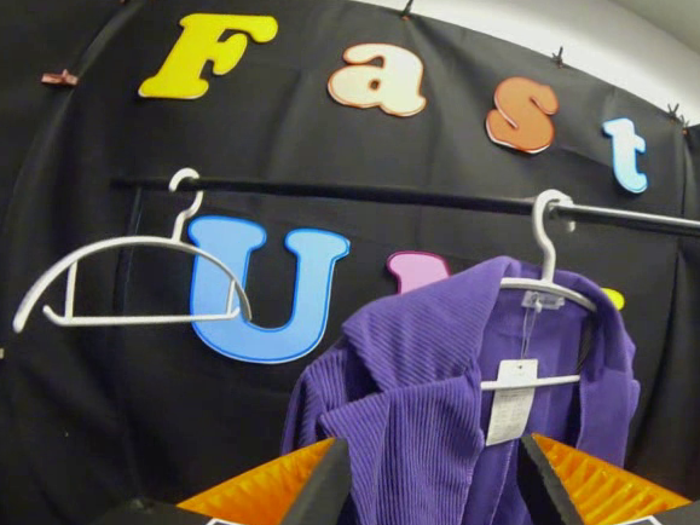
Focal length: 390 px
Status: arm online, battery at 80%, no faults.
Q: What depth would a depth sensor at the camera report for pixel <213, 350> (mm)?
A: 707
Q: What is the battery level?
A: The battery is at 80%.
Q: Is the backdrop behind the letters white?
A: No, the backdrop is black.
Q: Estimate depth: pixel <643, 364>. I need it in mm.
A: 768
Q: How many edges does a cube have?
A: Twelve edges
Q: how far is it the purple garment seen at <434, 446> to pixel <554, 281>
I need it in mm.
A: 183
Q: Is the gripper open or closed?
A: The gripper is open.
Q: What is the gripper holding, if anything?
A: It doesn't appear to be holding anything.
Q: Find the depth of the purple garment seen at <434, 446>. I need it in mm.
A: 215
